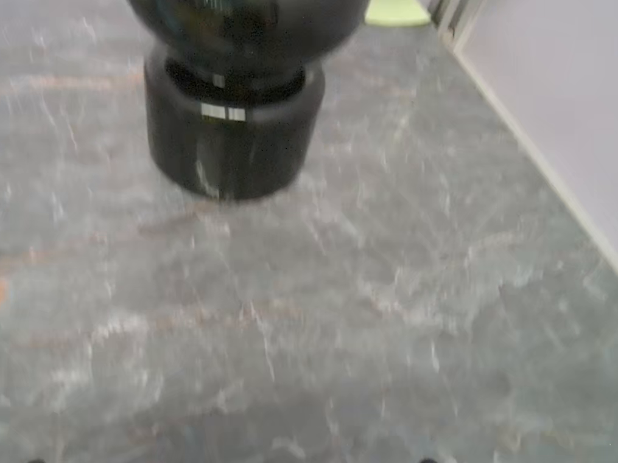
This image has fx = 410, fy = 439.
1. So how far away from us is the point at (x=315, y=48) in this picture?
6.4 in
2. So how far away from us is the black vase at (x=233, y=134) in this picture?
7.1 in
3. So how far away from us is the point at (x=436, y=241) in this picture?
9.1 in
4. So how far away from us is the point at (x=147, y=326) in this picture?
6.2 in
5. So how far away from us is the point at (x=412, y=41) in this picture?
14.8 in
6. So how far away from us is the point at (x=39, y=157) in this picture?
7.8 in
